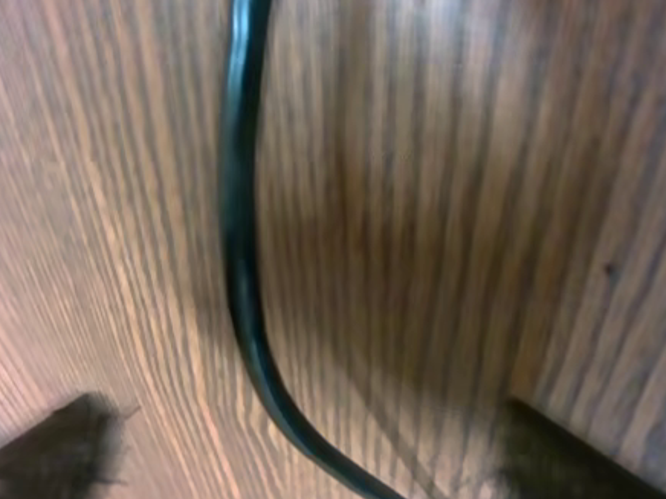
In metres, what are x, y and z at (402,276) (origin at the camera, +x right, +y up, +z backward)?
(0.013, -0.005, -0.098)

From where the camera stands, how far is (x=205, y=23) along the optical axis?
8.6 centimetres

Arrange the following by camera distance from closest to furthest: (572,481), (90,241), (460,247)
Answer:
(572,481)
(460,247)
(90,241)

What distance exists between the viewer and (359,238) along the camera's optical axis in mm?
97

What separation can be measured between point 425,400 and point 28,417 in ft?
0.646

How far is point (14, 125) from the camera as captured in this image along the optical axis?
12.0 cm

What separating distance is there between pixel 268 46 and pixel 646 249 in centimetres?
6.9

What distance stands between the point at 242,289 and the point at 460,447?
0.063 metres

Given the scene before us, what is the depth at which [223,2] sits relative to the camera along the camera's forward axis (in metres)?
0.082

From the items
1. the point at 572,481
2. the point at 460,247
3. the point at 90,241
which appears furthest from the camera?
the point at 90,241

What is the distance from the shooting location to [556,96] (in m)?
0.071

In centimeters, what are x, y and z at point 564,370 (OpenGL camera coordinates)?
(4.3, -2.3, -9.5)

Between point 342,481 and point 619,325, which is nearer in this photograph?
point 619,325

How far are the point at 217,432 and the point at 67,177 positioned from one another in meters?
0.090

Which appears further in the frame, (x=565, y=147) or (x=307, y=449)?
(x=307, y=449)

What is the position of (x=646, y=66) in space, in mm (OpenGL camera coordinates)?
(41, 24, -65)

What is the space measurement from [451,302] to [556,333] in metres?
0.019

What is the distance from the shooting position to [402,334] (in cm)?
10.6

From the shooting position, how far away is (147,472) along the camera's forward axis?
197 mm

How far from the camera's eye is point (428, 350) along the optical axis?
0.105 meters

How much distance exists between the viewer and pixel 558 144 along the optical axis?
7.4 centimetres

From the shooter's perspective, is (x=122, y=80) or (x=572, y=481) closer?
(x=572, y=481)

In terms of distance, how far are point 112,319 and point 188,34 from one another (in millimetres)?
95
